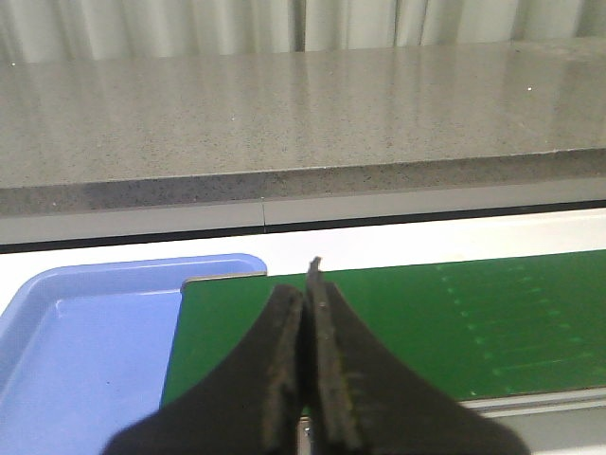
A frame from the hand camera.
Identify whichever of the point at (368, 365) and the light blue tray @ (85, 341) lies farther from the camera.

light blue tray @ (85, 341)

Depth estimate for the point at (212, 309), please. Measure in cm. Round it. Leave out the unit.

40

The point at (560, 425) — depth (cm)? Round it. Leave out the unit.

34

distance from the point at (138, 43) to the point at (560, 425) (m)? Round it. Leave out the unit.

1.08

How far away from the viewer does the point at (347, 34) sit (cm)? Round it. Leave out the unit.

111

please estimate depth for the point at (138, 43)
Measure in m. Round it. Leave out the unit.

1.09

